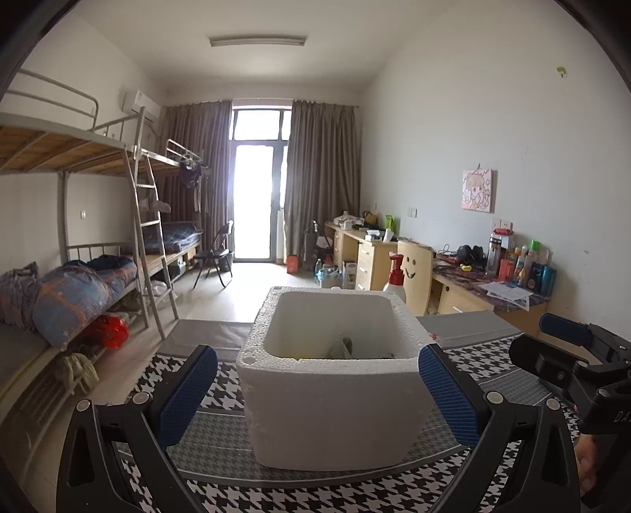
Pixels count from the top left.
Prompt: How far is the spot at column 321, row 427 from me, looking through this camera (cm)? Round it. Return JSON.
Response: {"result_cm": 18}

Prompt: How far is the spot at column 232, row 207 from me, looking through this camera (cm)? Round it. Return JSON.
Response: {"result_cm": 356}

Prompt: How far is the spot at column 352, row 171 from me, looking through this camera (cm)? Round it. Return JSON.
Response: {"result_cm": 364}

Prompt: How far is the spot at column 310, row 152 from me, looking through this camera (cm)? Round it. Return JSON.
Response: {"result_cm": 346}

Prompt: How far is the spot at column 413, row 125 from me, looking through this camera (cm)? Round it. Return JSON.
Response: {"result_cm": 204}

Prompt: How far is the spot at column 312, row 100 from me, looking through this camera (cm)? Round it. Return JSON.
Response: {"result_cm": 321}

